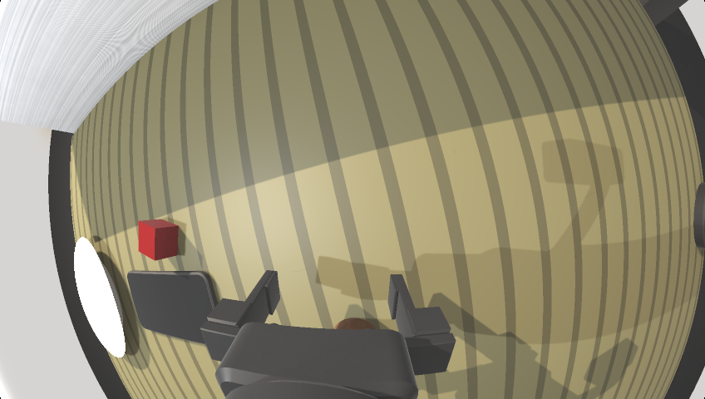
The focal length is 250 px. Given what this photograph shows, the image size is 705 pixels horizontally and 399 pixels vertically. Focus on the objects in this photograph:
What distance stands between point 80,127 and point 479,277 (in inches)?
25.12

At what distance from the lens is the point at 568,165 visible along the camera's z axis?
0.141 m

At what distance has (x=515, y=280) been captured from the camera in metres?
0.149

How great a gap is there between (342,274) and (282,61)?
17.3 cm

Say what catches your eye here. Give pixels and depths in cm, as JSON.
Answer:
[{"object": "block", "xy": [158, 238], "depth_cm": 17.3}, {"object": "plate", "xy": [99, 298], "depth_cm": 23.6}, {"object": "phone", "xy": [173, 302], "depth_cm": 19.2}]

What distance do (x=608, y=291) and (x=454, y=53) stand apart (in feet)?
0.812

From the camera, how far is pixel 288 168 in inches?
6.97

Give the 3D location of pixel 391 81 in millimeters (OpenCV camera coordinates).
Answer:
(28, -84, 164)

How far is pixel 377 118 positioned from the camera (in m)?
0.166

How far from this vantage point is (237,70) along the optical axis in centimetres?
18.7

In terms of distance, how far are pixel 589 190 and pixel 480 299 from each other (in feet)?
0.411

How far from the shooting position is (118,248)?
22.1cm

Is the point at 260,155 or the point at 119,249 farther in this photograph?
the point at 119,249

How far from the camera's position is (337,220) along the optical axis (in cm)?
17.1

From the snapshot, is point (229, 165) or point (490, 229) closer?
point (490, 229)

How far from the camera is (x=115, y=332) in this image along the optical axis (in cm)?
22.7

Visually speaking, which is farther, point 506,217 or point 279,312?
point 279,312

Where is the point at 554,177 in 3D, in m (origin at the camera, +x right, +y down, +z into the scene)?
(0.150, -0.016, 0.144)
